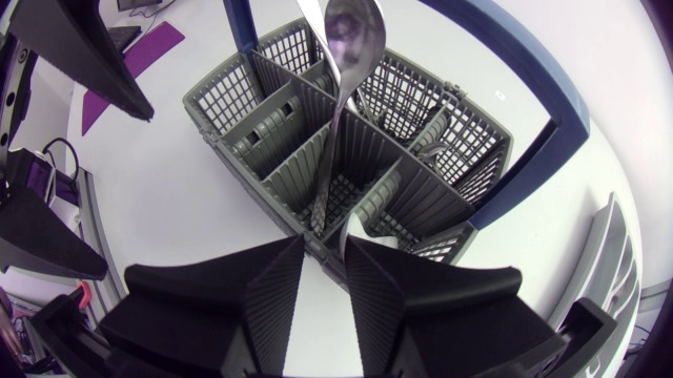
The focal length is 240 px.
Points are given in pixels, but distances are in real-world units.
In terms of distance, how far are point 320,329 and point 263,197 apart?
6.03 inches

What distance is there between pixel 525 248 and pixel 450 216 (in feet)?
0.611

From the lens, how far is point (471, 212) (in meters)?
0.119

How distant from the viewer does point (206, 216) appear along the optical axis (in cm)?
24.7

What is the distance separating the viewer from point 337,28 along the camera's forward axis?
116 millimetres

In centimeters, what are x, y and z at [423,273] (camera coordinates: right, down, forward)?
(2.4, 2.4, 5.2)

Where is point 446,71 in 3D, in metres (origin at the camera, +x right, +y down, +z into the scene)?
(0.190, -0.168, 0.320)

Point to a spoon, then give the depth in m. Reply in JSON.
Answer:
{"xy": [352, 42], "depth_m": 0.116}

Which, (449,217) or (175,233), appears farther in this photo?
(175,233)

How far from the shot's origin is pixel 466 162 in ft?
0.600

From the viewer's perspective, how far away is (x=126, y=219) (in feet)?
0.814

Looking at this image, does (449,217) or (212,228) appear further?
(212,228)

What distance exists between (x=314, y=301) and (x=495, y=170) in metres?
0.192

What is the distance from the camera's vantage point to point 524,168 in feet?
0.206

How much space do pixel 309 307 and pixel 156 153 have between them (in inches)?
11.68

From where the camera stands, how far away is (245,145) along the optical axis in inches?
7.00

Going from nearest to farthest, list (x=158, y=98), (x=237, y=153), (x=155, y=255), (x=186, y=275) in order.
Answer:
(x=186, y=275), (x=237, y=153), (x=155, y=255), (x=158, y=98)

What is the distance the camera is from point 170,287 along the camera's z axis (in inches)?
1.42
